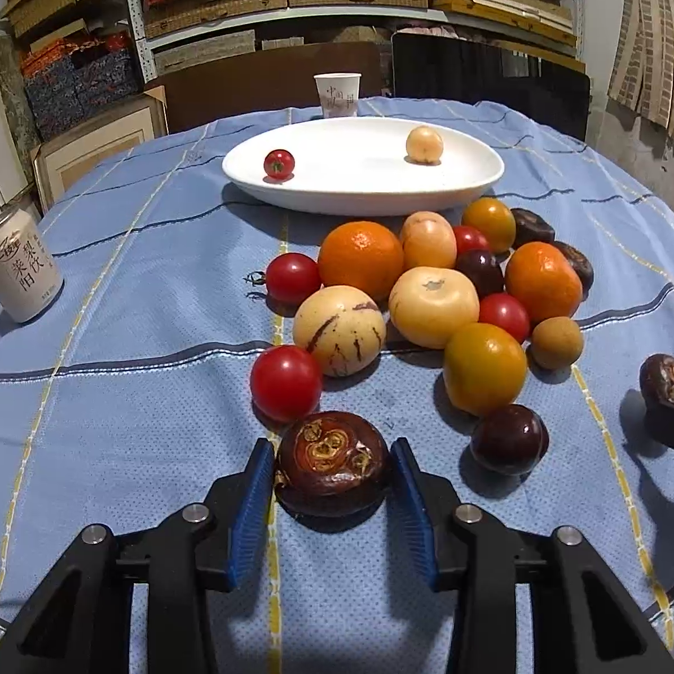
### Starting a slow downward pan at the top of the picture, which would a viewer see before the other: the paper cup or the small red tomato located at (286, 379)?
The paper cup

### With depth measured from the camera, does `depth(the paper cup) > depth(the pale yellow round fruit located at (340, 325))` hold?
Yes

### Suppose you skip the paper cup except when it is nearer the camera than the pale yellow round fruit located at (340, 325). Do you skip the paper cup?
Yes

